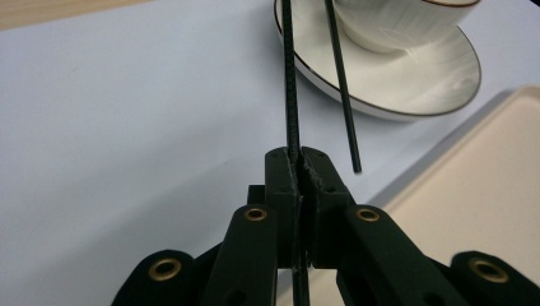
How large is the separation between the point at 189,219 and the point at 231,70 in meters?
0.119

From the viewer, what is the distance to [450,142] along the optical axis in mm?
219

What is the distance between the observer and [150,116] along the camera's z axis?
18.2cm

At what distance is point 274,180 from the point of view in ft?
0.279

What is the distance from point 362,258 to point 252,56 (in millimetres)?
197

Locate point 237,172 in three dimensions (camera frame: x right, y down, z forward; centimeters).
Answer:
(-2.1, 1.2, 17.5)

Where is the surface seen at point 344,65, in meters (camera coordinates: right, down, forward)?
(0.063, -0.074, 0.233)

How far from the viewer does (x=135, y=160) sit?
166 millimetres

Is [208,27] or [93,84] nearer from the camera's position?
[93,84]

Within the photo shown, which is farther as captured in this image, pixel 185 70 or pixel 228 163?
pixel 185 70

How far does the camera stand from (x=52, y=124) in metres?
0.167

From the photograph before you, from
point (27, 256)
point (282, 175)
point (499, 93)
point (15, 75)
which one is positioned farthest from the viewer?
point (499, 93)

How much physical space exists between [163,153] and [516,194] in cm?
25.9

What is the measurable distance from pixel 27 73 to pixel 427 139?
29.2 centimetres

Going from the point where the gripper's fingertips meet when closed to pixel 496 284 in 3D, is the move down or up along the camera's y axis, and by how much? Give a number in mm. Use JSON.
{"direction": "down", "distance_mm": 18}

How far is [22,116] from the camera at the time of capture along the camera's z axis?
0.543 feet

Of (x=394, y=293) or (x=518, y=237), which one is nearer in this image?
(x=394, y=293)

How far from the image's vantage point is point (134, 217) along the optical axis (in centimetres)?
15.0

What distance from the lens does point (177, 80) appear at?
0.200 m

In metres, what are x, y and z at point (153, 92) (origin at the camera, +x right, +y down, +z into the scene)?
(-0.081, -0.042, 0.191)

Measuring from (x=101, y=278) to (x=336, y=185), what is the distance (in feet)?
0.414

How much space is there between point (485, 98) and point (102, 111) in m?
0.328

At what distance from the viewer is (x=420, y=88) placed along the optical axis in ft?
0.777

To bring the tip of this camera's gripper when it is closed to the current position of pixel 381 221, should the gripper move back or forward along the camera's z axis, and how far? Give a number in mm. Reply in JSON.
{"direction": "back", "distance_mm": 43}

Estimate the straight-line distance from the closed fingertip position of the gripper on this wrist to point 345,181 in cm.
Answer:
8.5

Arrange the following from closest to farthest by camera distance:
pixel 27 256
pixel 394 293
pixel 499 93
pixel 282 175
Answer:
pixel 394 293 < pixel 282 175 < pixel 27 256 < pixel 499 93

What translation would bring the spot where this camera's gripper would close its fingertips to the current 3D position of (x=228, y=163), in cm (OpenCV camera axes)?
(-3.6, -0.1, 6.3)
